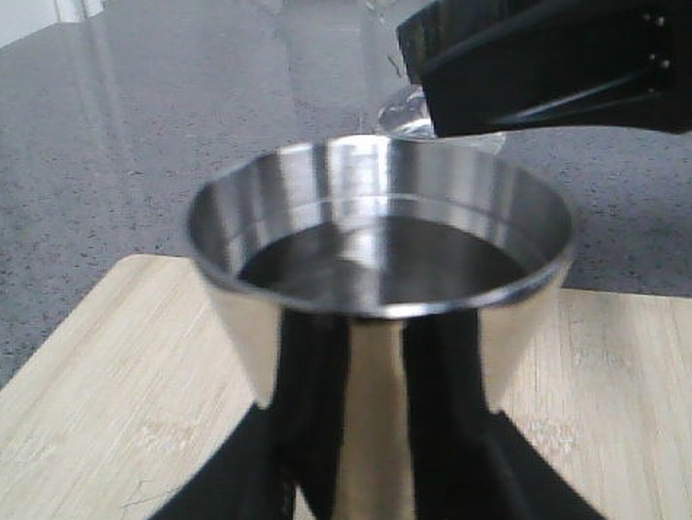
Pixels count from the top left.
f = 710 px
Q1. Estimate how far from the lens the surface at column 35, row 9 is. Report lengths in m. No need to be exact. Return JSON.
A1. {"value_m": 0.75}

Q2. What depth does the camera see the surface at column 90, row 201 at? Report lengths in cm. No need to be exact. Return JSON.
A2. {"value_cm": 42}

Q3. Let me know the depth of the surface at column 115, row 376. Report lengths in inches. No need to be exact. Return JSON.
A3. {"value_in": 10}

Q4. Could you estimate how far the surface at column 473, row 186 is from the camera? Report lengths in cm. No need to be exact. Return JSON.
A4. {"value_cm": 10}

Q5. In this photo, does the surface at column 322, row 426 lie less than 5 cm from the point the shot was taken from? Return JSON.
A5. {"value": false}

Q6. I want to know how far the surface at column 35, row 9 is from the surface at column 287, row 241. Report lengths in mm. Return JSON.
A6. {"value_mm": 756}

